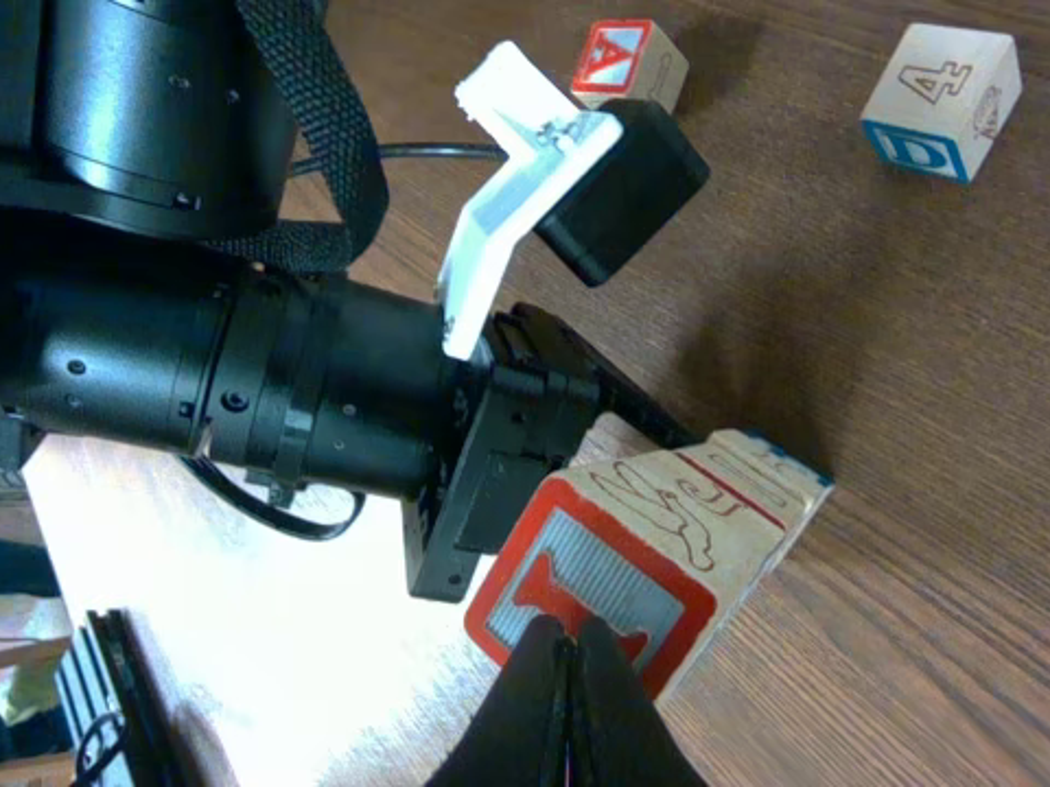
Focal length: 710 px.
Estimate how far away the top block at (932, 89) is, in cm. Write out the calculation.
True size ≈ 3.8 cm
Edge pixels: (889, 66), (1001, 126)
Size in pixels = √((1001 - 889)² + (126 - 66)²) = 127 px
Depth = focal length × true size / size in pixels = 710 × 3.8 / 127 = 21.2 cm
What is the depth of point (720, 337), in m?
0.258
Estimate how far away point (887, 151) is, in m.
0.226
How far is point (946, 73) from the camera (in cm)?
19.8
